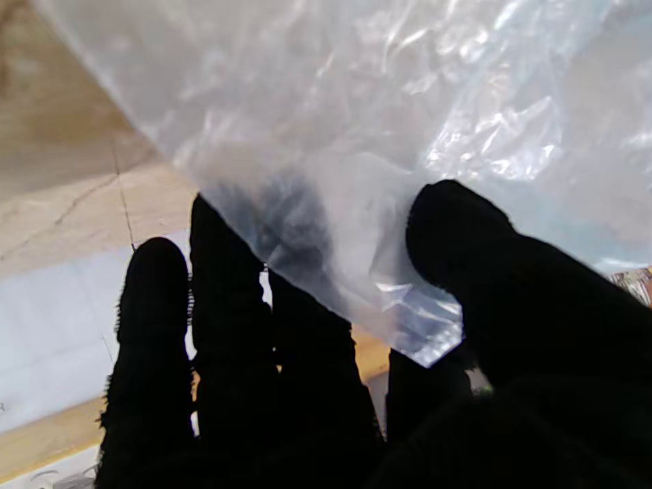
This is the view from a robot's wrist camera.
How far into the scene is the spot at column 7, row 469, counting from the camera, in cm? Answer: 31.0
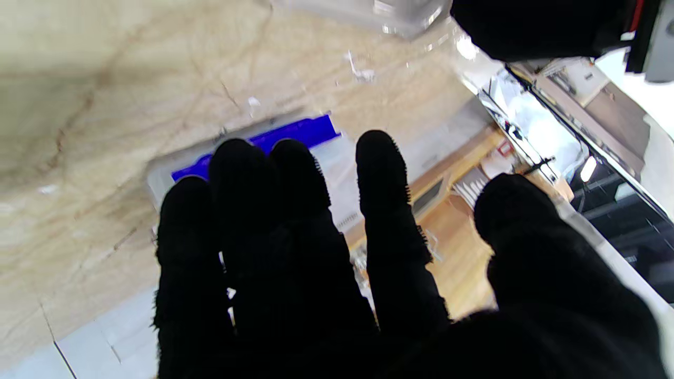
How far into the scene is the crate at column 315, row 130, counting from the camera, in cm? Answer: 28.5
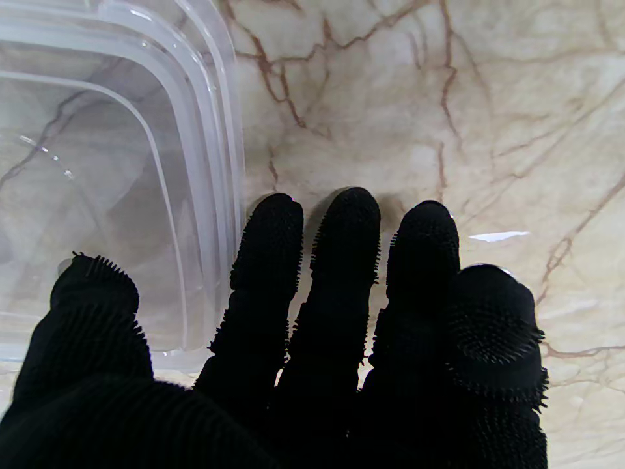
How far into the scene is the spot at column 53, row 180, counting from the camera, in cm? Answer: 10.5
